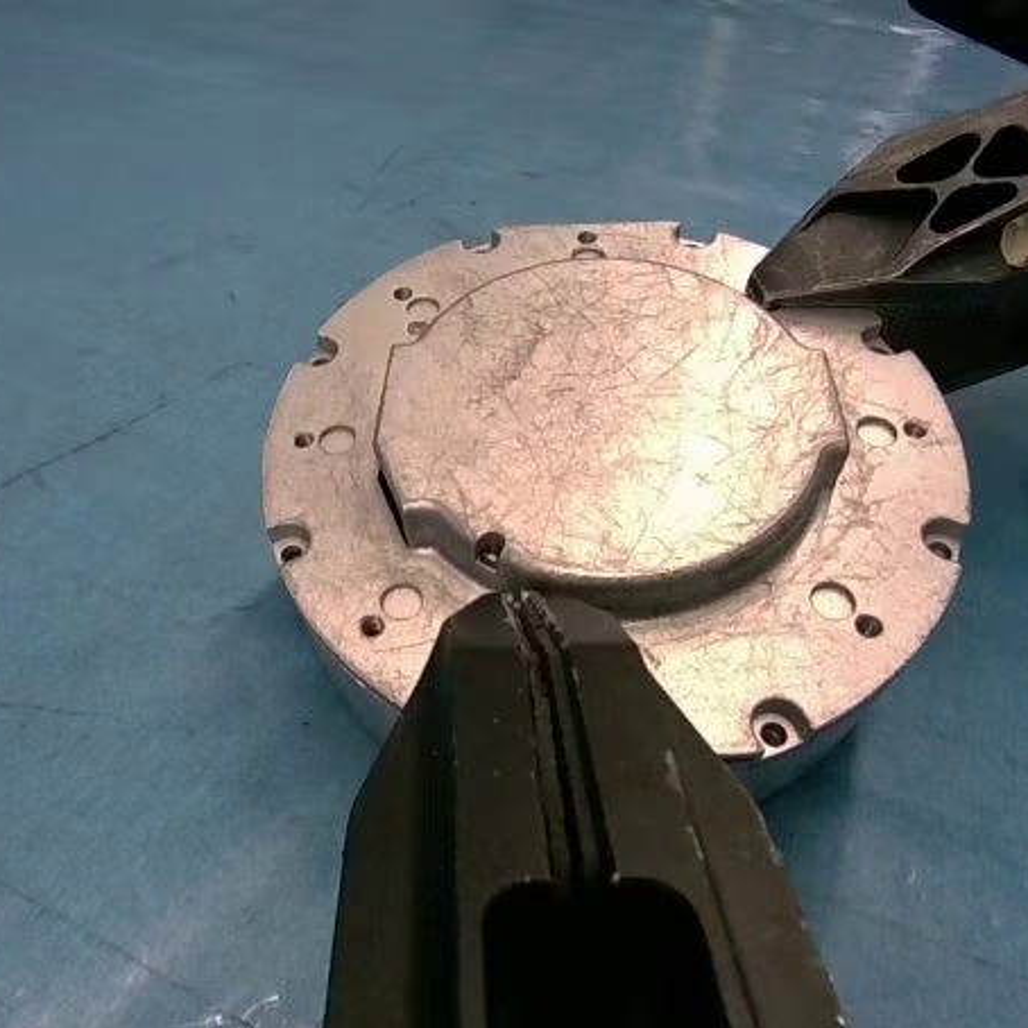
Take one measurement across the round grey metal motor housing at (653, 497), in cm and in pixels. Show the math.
True size ~ 9.6 cm
Opposite edges: (268, 440), (960, 544)
Size in pixels = sqrt((960 - 268)**2 + (544 - 440)**2) = 700 px
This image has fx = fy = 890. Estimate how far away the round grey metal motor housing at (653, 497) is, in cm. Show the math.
Distance = focal length * true size / size in pixels = 890 * 9.6 / 700 = 12.2 cm
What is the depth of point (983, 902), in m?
0.116
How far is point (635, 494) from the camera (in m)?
0.114
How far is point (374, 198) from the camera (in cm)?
27.6
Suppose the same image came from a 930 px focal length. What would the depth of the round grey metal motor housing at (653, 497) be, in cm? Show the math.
Distance = focal length * true size / size in pixels = 930 * 9.6 / 700 = 12.8 cm
